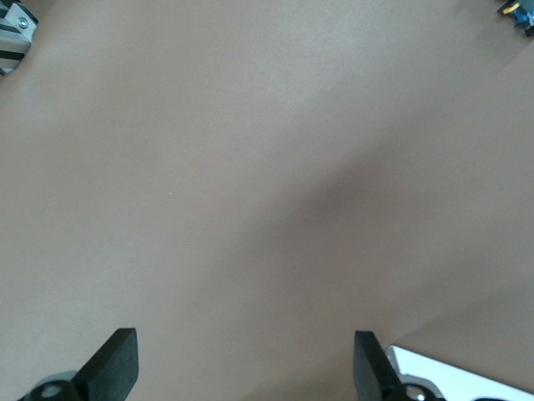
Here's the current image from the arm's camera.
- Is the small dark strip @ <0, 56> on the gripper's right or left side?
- left
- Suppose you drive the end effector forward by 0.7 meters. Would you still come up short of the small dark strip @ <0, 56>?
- no
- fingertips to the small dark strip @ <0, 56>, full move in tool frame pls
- 0.288 meters left, 0.194 meters up, 0.270 meters forward
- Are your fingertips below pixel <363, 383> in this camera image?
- no
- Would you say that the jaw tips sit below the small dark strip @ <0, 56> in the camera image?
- yes
